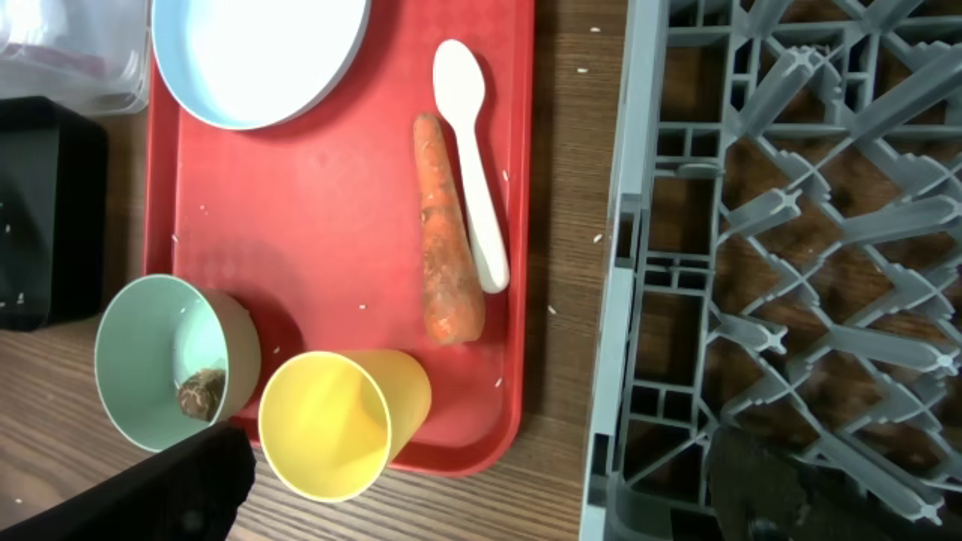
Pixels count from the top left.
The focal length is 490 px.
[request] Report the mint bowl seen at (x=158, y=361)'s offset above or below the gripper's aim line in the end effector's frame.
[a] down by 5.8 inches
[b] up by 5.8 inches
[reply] a
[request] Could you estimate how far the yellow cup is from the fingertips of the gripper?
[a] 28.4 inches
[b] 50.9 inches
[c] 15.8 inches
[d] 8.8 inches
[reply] d
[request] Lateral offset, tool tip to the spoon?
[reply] Left by 0.2 inches
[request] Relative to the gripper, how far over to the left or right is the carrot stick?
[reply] Left by 0.7 inches
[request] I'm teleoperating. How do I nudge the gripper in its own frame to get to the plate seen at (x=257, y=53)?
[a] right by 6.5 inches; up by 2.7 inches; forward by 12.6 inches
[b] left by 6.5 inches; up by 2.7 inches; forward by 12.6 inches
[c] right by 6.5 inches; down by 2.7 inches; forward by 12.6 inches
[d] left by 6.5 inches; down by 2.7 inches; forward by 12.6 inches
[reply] b
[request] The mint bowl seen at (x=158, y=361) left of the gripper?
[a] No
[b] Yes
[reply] b
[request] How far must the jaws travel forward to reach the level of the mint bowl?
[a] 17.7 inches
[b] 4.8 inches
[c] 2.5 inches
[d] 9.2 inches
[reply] d
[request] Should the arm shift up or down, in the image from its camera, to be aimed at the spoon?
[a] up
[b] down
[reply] a
